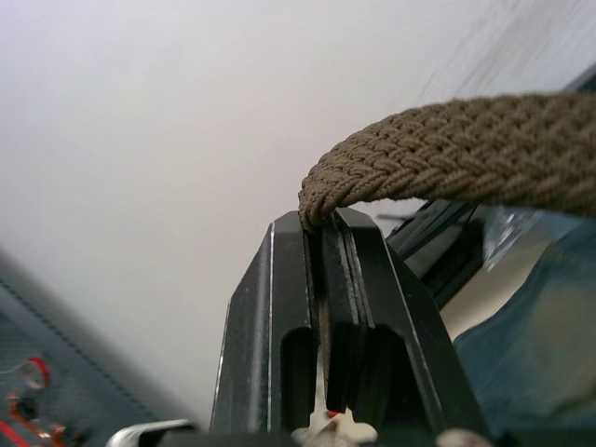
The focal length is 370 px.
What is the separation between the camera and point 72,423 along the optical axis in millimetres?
845

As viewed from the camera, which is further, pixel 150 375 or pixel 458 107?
pixel 150 375

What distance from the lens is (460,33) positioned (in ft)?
1.989

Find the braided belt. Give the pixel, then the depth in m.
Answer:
[447,154], 0.064 m

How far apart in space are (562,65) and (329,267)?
0.710 metres

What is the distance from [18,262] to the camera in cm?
90.6

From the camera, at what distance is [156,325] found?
875 millimetres

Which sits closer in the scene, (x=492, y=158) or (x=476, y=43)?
(x=492, y=158)

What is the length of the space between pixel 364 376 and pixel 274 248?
29 millimetres

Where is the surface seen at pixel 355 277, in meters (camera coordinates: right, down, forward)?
(0.011, 0.011, 0.066)

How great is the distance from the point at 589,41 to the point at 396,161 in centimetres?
71.2

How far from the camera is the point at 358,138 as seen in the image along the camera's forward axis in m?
0.078

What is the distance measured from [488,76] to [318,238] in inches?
26.42

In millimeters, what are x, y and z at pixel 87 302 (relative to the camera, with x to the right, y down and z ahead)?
(-519, 207, 895)

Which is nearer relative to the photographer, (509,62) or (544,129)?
(544,129)

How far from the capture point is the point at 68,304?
0.908 metres

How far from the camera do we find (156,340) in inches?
35.01

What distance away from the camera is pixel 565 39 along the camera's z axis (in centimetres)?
56.8
